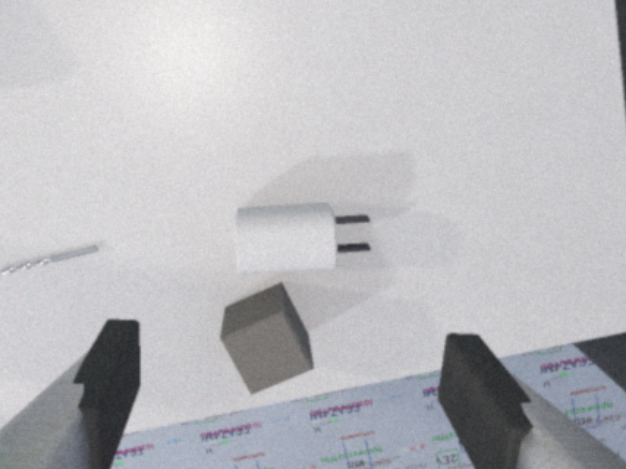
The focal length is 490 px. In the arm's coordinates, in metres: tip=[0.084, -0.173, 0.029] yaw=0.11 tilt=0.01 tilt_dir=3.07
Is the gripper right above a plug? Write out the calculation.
Plug: at (291, 238)
Spot straight below the gripper: (279, 229)
Offset right in the picture ≈ 0.005 m
Offset up in the picture ≈ -0.003 m
Picture right, in the arm's axes = (cos(yaw), sin(yaw)) = (cos(0.11), sin(0.11)) = (0.994, 0.110)
Picture up, in the arm's axes = (-sin(yaw), cos(yaw)) = (-0.110, 0.994)
Move = offset right × picture right + offset up × picture up = 0.005 × (0.994, 0.110) + (-0.003) × (-0.110, 0.994) = (0.005, -0.002) m
New position = tip + move = (0.084, -0.173) + (0.005, -0.002) = (0.089, -0.175) m
Length of the move = √(0.005² + (-0.002)²) = 0.005 m
Lined up (within 0.02 m)? 0.005 < 0.02, so yes
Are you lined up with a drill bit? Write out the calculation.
Drill bit: at (50, 260)
Spot straight below the gripper: (279, 229)
Offset right in the picture ≈ -0.104 m
Offset up in the picture ≈ -0.027 m
Picture right, in the arm's axes = (cos(yaw), sin(yaw)) = (cos(0.11), sin(0.11)) = (0.994, 0.110)
Picture up, in the arm's axes = (-sin(yaw), cos(yaw)) = (-0.110, 0.994)
Move = offset right × picture right + offset up × picture up = -0.104 × (0.994, 0.110) + (-0.027) × (-0.110, 0.994) = (-0.100, -0.038) m
New position = tip + move = (0.084, -0.173) + (-0.100, -0.038) = (-0.016, -0.211) m
Length of the move = √((-0.100)² + (-0.038)²) = 0.107 m
Lined up (within 0.02 m)? 0.107 ≥ 0.02, so no
